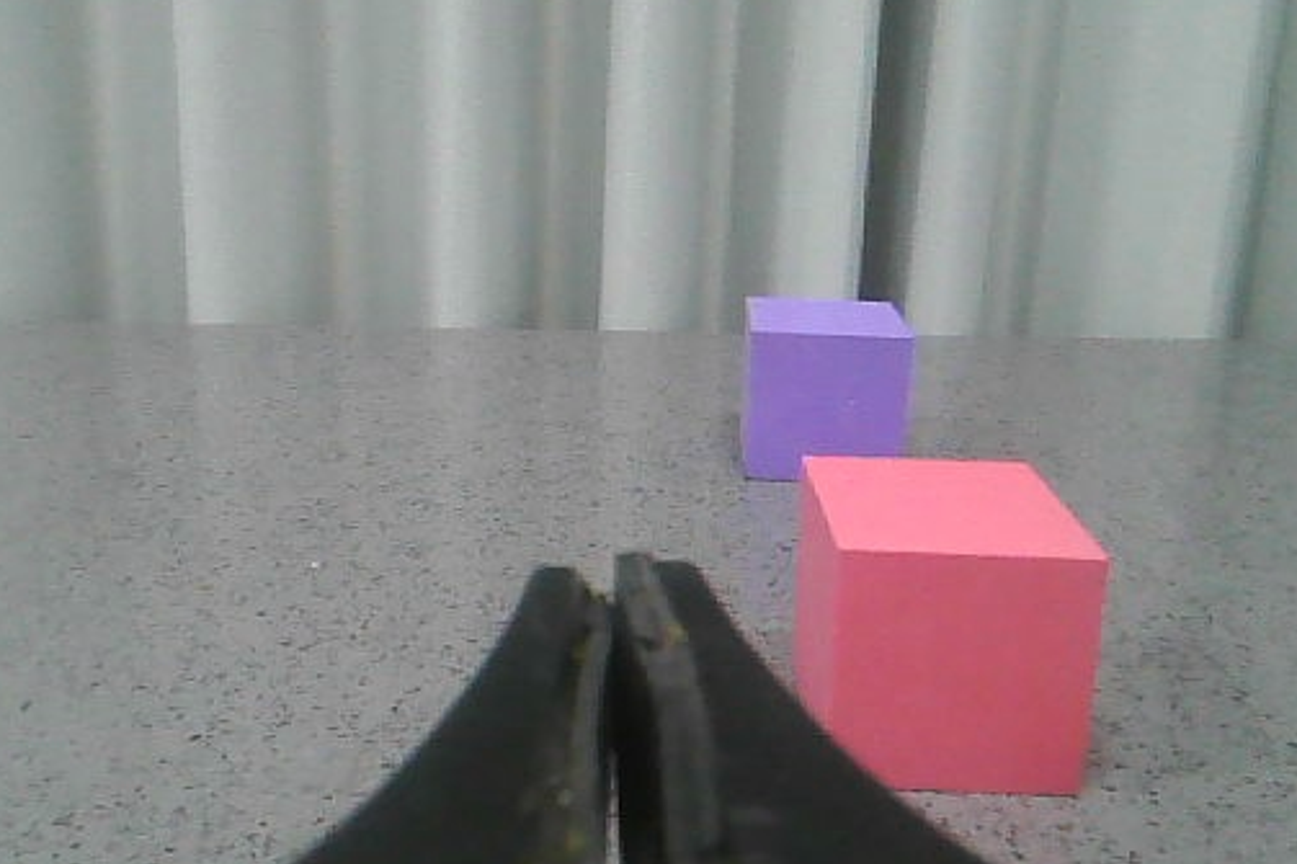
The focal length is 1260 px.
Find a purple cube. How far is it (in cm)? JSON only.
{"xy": [826, 372], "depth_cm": 48.0}
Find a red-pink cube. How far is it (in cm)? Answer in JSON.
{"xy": [952, 584], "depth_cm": 28.5}
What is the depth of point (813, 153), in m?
0.71
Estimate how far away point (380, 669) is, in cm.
34.7
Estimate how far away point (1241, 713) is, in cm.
33.5
